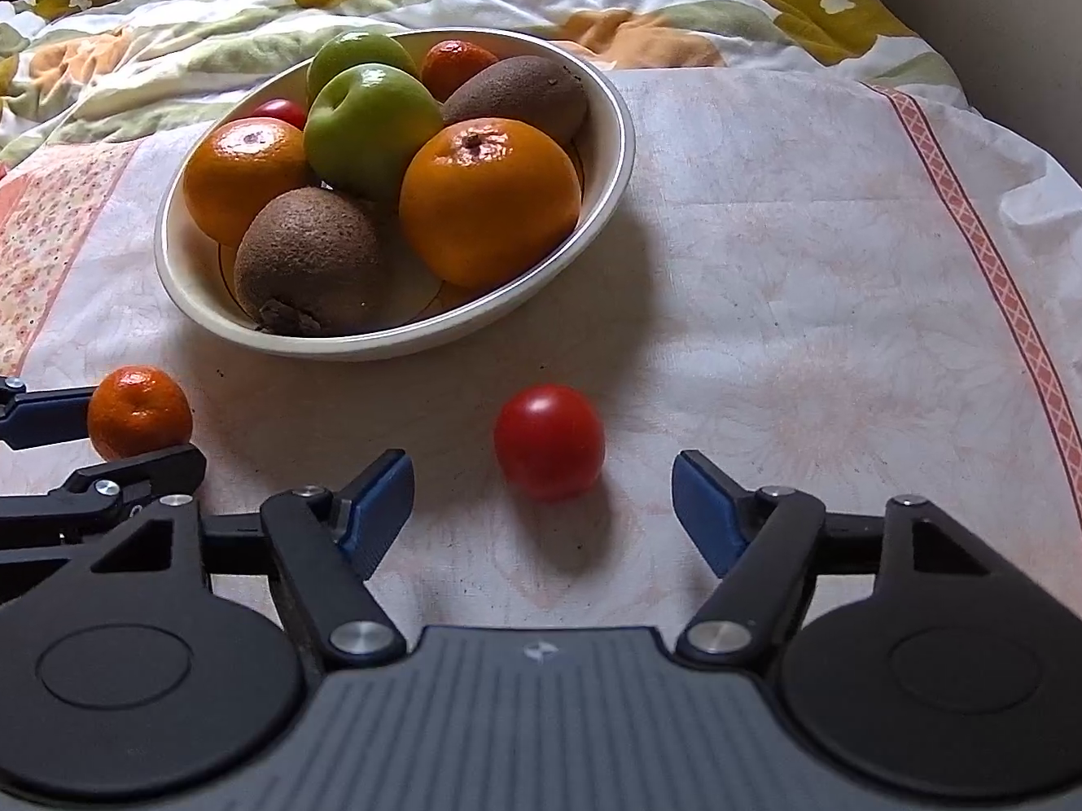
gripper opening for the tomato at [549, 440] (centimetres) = 3
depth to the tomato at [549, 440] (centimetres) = 16
